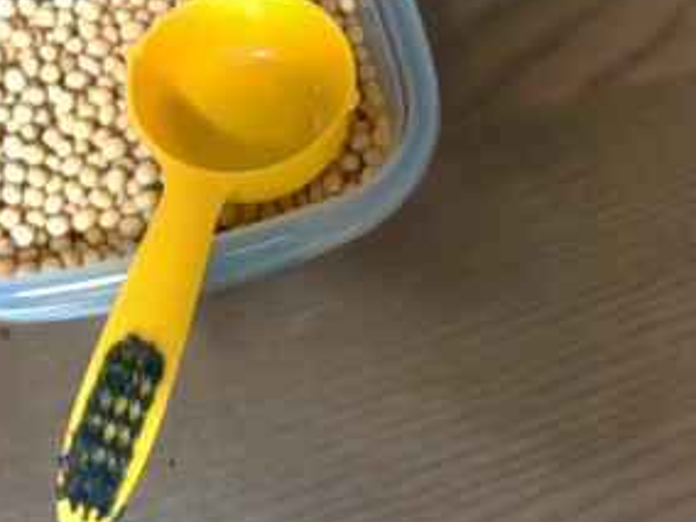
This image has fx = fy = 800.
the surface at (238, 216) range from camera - 21.6 cm.
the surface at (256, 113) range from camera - 23.9 cm.
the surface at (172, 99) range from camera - 23.2 cm.
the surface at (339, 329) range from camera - 28.0 cm.
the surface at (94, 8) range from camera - 24.9 cm.
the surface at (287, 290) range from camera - 28.3 cm.
